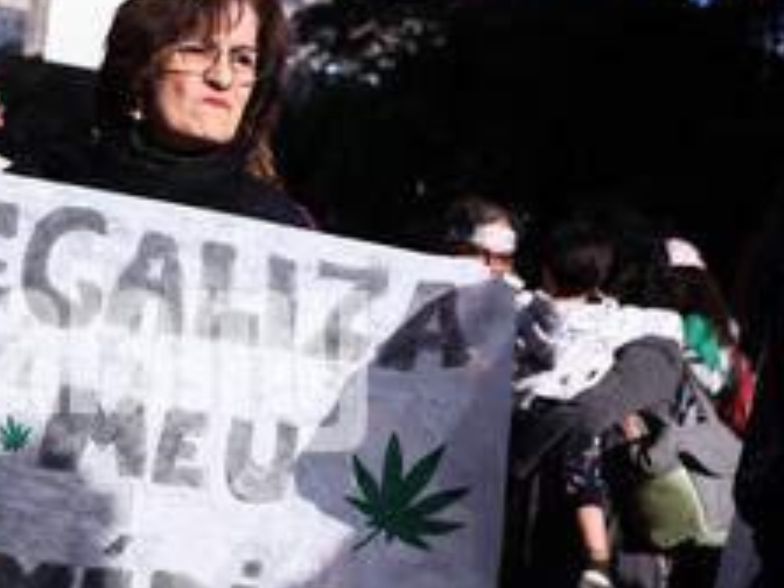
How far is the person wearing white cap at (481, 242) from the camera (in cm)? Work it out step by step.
Edge pixels: (443, 239), (524, 283)
Real span ≈ 27.5 cm
Span in the image = √((524 - 443)² + (283 - 239)²) = 92 px
Focal length ≈ 1920 px
Distance from the camera = focal length × real span / span in the image = 1920 × 27.5 / 92 = 573.9 cm
